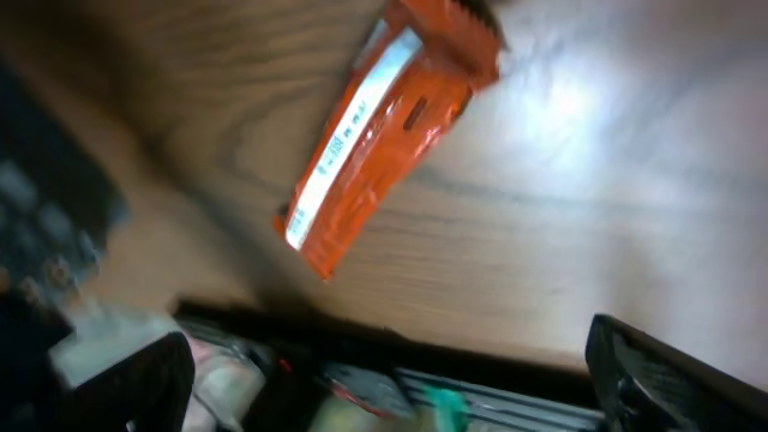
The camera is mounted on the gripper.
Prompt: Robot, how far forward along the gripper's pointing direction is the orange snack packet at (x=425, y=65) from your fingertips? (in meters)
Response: Approx. 0.062 meters.

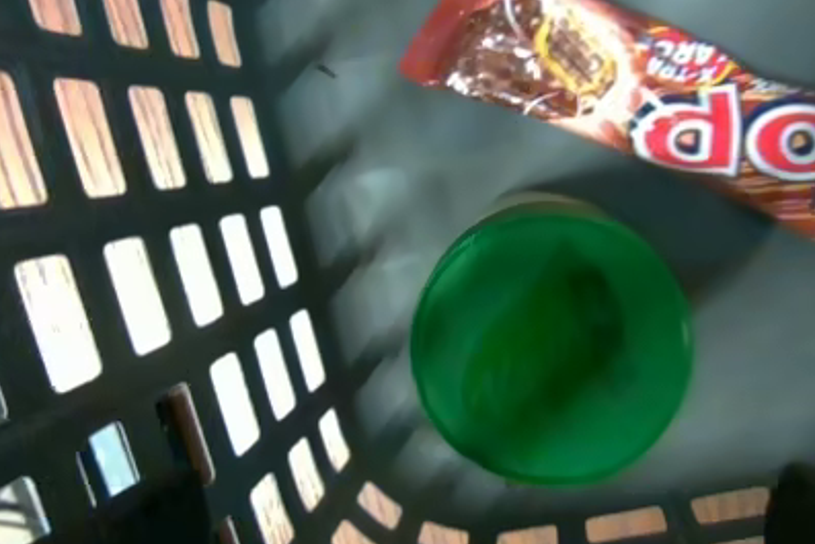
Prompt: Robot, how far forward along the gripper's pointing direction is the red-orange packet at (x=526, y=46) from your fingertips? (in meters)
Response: Approx. 0.153 meters.

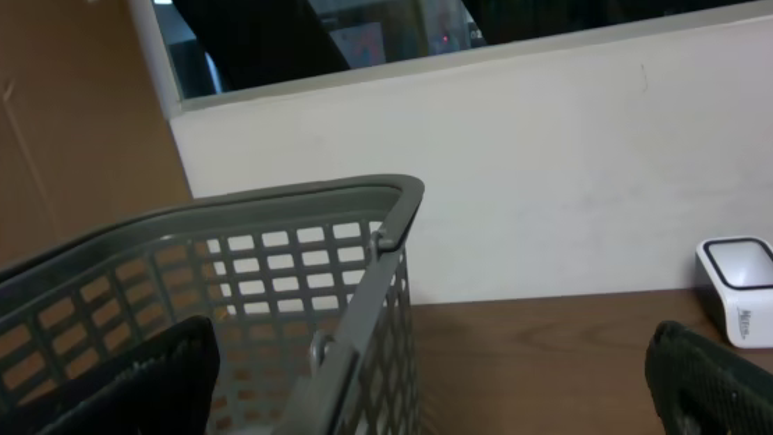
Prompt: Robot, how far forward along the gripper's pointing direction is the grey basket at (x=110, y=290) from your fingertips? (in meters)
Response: Approx. 0.232 meters.

